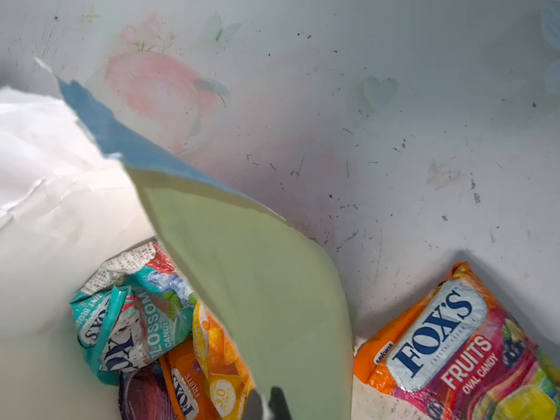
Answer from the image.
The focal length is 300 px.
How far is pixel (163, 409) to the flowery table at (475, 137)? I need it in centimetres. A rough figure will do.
37 centimetres
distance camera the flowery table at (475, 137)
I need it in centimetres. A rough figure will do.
31 centimetres
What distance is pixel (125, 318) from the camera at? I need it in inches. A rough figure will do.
9 inches
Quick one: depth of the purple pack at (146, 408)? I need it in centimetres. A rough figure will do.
24 centimetres
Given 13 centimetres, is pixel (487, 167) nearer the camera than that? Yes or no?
no
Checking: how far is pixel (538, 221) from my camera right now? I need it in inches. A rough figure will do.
11 inches
